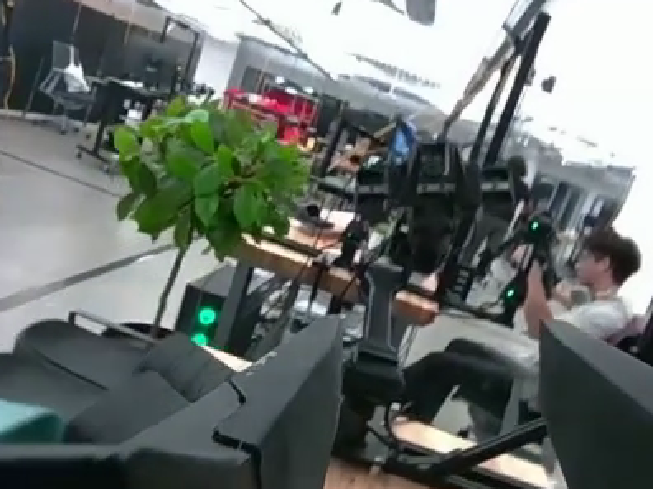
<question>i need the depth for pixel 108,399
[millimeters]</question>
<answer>408mm</answer>
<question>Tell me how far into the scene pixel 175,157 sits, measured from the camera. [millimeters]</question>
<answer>588mm</answer>
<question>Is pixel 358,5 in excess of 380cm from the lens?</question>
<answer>yes</answer>
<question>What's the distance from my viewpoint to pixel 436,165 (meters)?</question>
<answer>0.627m</answer>
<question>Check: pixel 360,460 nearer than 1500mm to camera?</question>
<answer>yes</answer>
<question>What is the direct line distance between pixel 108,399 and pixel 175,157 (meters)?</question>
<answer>0.272m</answer>
